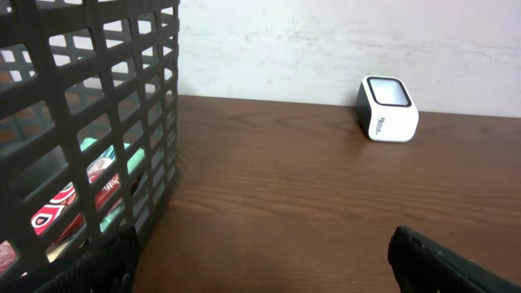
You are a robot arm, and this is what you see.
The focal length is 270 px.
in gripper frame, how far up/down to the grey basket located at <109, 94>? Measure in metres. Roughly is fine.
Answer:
0.03 up
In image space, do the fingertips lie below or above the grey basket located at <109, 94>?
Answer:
below
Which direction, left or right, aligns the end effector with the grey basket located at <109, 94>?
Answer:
left
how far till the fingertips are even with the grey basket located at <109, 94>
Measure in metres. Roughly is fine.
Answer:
0.08
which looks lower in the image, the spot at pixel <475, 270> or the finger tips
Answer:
the spot at pixel <475, 270>
